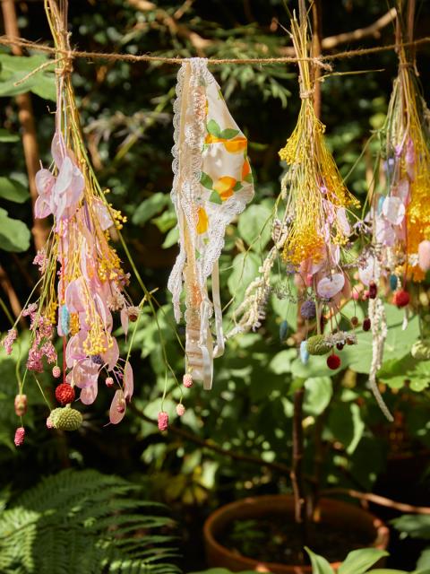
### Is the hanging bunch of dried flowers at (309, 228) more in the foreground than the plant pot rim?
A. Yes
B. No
A

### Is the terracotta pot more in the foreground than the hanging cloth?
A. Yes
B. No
B

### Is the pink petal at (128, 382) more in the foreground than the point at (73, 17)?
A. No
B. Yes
B

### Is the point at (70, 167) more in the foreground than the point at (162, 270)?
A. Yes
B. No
A

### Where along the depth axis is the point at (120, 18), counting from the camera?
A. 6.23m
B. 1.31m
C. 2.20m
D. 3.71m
C

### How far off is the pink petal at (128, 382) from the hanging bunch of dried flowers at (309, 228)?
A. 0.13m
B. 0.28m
B

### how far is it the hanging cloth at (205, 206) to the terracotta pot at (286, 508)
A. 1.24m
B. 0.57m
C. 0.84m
C

